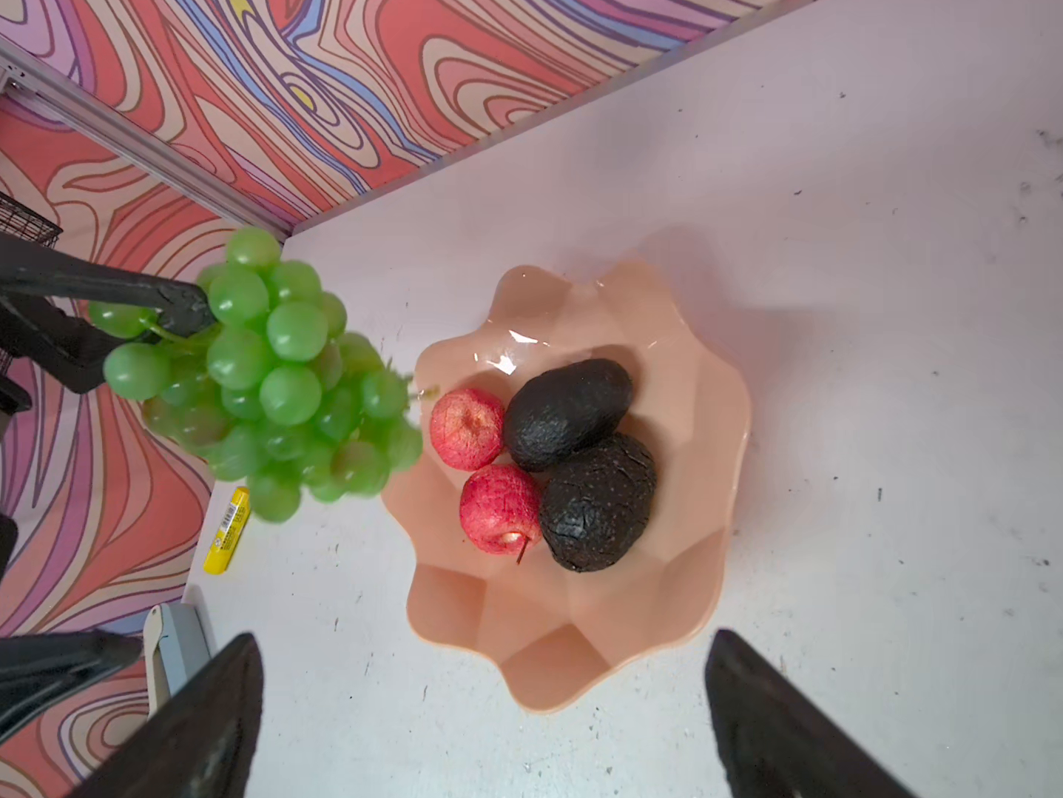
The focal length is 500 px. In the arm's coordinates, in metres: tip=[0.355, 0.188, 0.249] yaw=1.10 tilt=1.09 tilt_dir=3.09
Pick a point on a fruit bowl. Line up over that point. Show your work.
Fruit bowl: at (561, 625)
Spot straight below the gripper: (747, 650)
Error right in the image ≈ -0.095 m
Error up in the image ≈ 0.013 m
Image right, in the arm's axes = (cos(yaw), sin(yaw)) = (cos(1.10), sin(1.10)) = (0.454, 0.891)
Image up, in the arm's axes = (-sin(yaw), cos(yaw)) = (-0.891, 0.454)
Move = error right × image right + error up × image up = -0.095 × (0.454, 0.891) + 0.013 × (-0.891, 0.454) = (-0.055, -0.079) m
Goal = tip + move = (0.355, 0.188) + (-0.055, -0.079) = (0.300, 0.109) m
Distance to move = √((-0.055)² + (-0.079)²) = 0.096 m
Lined up already (within 0.02 m)? 0.096 ≥ 0.02, so no
